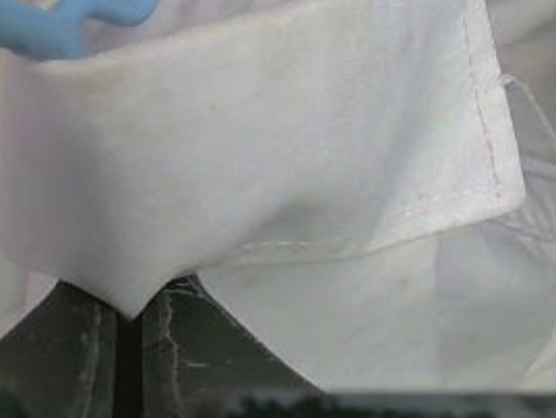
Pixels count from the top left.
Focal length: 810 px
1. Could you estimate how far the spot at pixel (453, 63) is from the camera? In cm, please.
roughly 13.7 cm
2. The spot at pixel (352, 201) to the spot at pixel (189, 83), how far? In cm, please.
roughly 4.4 cm
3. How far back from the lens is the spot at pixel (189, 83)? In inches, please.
roughly 3.6 in
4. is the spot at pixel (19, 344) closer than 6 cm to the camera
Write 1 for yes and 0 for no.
0
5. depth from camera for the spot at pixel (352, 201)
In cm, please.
roughly 12.7 cm
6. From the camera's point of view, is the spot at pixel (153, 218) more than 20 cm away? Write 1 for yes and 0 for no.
0
